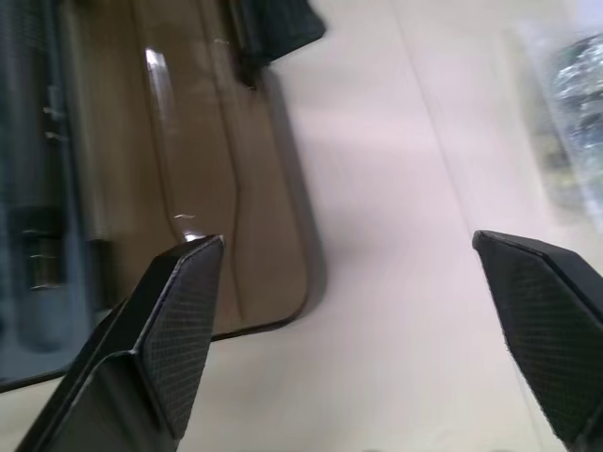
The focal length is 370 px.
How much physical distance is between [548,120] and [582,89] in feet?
0.167

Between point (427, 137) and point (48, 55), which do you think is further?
point (427, 137)

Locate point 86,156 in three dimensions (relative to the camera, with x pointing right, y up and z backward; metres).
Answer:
(-0.088, 0.029, -0.154)

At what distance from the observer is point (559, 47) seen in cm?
37.5

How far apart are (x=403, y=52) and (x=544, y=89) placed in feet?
0.492

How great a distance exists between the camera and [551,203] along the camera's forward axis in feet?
1.117

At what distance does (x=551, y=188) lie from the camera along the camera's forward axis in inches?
13.05

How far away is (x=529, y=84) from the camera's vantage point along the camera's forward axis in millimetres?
358

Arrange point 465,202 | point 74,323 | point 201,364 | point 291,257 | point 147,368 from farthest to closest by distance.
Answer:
point 465,202 → point 291,257 → point 74,323 → point 201,364 → point 147,368

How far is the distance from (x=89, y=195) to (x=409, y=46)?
0.979 feet

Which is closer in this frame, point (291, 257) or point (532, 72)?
point (291, 257)

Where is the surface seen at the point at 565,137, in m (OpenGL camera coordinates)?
(0.245, 0.081, -0.335)

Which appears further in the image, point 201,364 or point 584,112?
point 584,112

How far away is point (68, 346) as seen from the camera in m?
0.130

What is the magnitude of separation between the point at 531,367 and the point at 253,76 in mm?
195

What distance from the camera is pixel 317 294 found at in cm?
19.6

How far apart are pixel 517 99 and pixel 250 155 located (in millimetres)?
295

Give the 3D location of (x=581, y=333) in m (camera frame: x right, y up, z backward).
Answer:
(0.048, -0.018, -0.062)

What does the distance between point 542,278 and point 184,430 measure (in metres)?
0.076

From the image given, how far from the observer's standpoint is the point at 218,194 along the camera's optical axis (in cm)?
18.1

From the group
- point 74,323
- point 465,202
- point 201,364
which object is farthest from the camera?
point 465,202

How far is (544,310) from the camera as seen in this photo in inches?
2.83

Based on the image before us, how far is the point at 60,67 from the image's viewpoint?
160 millimetres
